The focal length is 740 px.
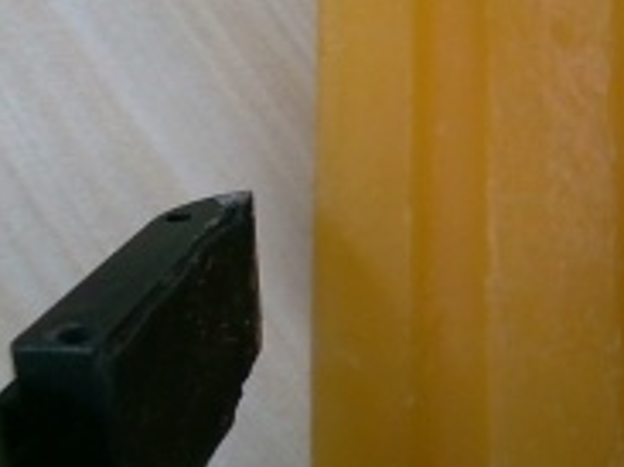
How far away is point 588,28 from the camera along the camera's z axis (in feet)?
0.343

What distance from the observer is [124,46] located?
145mm

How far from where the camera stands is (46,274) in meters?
0.148

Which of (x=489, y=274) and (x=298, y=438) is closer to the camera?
(x=489, y=274)

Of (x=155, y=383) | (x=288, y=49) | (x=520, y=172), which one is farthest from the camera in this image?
(x=288, y=49)

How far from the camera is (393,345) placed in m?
0.110

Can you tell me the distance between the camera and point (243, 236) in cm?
9.7

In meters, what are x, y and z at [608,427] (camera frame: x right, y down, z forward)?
(0.044, 0.029, 0.106)

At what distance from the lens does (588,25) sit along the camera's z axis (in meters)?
0.105

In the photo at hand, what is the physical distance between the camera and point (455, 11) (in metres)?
0.108

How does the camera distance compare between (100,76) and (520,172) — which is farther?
(100,76)

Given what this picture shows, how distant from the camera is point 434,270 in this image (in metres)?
0.109

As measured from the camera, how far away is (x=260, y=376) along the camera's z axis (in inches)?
5.70

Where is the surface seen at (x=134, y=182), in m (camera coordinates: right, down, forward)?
(-0.032, -0.010, 0.146)

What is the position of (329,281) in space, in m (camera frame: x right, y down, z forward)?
(0.003, 0.007, 0.112)

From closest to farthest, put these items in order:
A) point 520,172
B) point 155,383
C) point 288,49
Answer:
point 155,383 → point 520,172 → point 288,49

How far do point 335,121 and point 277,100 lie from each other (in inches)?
1.37

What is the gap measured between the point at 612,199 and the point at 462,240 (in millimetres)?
23

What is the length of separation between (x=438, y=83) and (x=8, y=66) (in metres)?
0.083

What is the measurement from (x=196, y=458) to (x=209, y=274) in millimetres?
20

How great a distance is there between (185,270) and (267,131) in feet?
0.218
